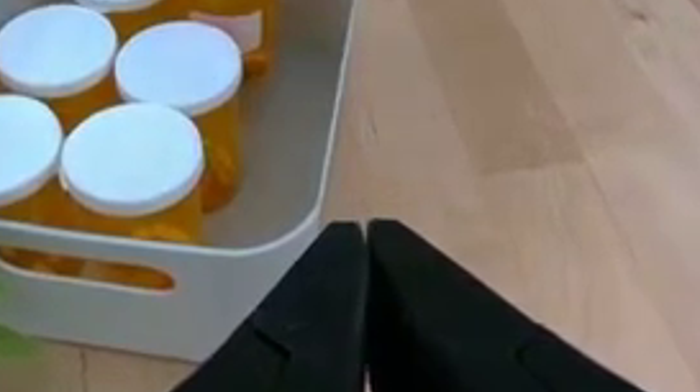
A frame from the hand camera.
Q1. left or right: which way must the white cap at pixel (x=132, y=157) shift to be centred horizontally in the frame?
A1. Right.

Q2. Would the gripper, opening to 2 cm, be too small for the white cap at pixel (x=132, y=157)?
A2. Yes.

